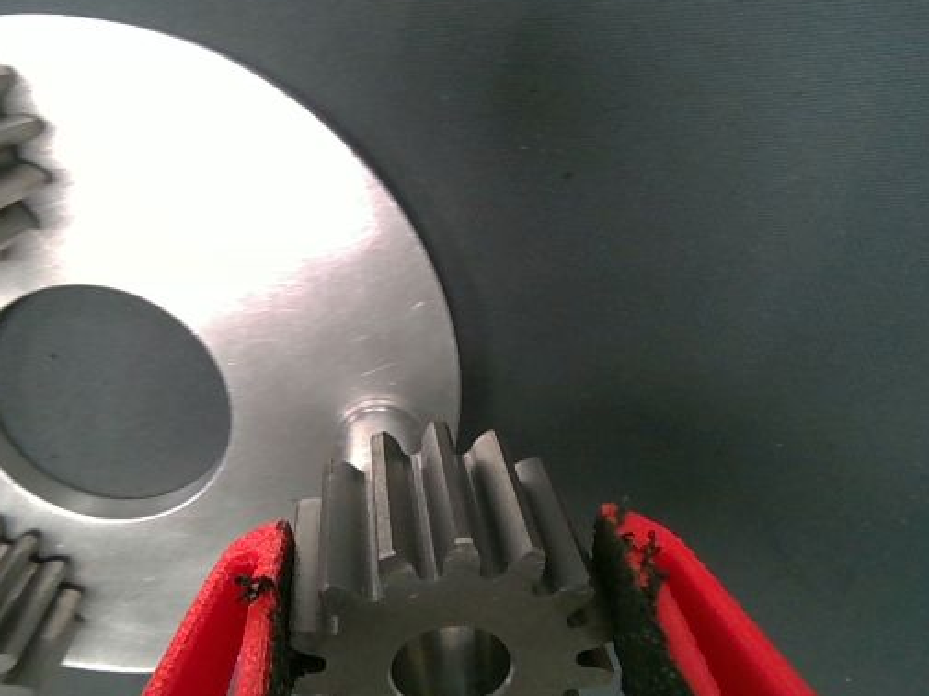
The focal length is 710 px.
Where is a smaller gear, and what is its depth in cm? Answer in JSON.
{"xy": [447, 623], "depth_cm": 8.3}
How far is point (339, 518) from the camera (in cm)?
8.8
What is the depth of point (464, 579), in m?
0.080
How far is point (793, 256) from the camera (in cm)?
13.5
